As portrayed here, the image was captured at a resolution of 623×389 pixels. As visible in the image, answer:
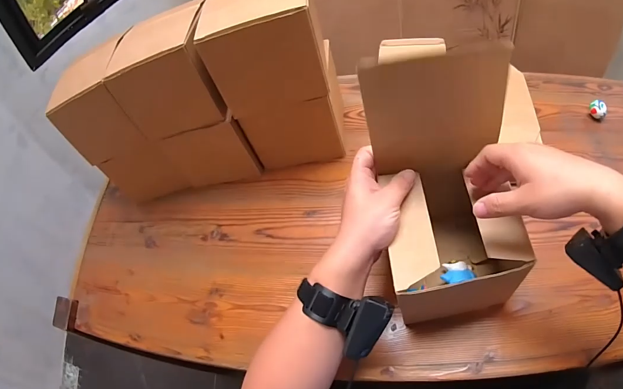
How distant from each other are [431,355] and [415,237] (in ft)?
0.62

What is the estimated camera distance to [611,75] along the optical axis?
936 millimetres

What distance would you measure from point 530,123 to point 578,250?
1.100ft

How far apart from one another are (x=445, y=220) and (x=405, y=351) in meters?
0.19

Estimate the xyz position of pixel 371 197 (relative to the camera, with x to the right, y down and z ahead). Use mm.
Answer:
(61, 3, 366)

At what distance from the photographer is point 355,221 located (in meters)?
0.36

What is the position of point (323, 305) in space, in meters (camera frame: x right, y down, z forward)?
(0.009, 0.110, 0.350)

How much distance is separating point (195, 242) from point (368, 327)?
1.298ft

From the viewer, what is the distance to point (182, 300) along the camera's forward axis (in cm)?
56.9

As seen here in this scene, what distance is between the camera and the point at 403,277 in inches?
13.69

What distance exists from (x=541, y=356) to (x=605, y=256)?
218 mm

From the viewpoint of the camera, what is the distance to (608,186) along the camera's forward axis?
216mm

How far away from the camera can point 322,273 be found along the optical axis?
0.36 meters

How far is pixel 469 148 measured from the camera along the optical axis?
0.39 meters

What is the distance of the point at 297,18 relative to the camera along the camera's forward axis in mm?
402

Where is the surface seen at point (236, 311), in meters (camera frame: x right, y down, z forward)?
(-0.122, 0.178, 0.534)

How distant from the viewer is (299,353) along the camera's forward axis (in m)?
0.34

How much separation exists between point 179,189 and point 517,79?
687 millimetres
